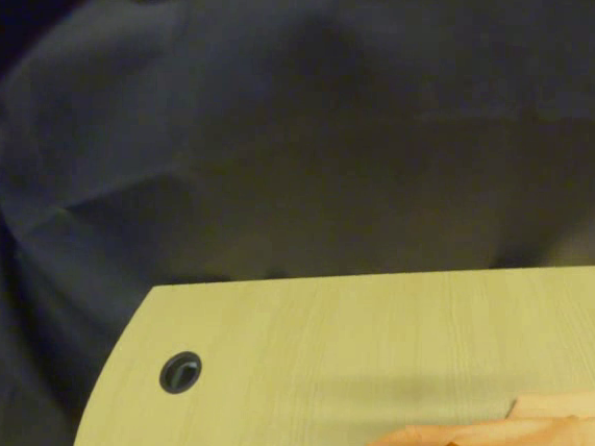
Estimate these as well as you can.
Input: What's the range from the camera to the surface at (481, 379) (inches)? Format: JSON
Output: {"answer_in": 8.2}
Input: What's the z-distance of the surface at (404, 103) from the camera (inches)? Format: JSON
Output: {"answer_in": 10.7}
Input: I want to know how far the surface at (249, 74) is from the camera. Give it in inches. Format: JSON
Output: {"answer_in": 11.8}
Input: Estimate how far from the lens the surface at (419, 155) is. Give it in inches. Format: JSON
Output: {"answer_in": 11.5}
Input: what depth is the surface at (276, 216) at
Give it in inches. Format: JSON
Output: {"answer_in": 14.8}
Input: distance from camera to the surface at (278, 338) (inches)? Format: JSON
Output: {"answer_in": 13.0}
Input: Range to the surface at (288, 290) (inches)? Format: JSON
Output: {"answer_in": 15.7}
